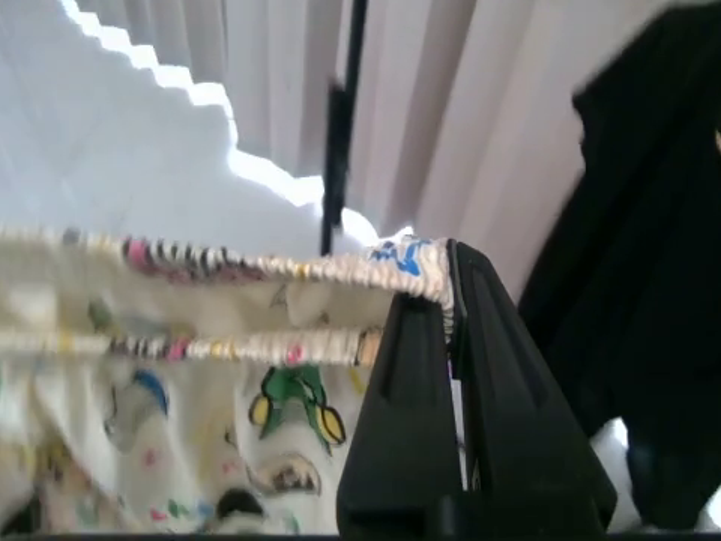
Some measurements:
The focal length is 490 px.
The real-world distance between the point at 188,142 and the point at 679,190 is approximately 1599 mm.
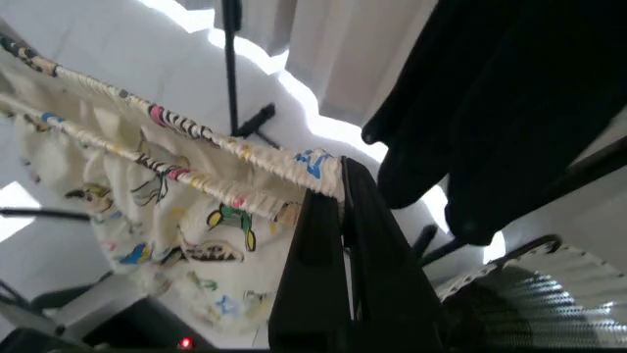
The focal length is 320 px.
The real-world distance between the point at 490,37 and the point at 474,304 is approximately 771 mm.
